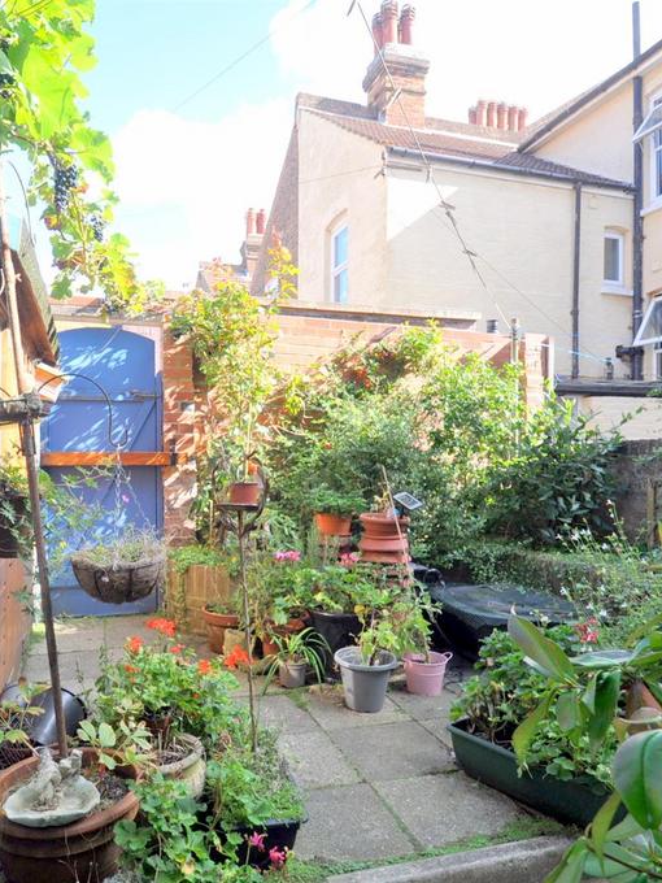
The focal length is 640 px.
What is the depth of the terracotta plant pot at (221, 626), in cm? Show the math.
Edge pixels: (218, 610), (218, 654)
Actual size: about 28.8 cm
Size in pixels = 654 - 610 = 44 px
Depth = focal length * actual size / size in pixels = 640 * 28.8 / 44 = 418.9 cm
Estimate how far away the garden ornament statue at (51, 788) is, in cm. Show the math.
Edge pixels: (4, 801), (101, 801)
Actual size: about 28.9 cm
Size in pixels = 101 - 4 = 97 px
Depth = focal length * actual size / size in pixels = 640 * 28.9 / 97 = 190.7 cm
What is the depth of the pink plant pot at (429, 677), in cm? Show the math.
Edge pixels: (403, 660), (449, 660)
Actual size: about 26.4 cm
Size in pixels = 449 - 403 = 46 px
Depth = focal length * actual size / size in pixels = 640 * 26.4 / 46 = 367.3 cm
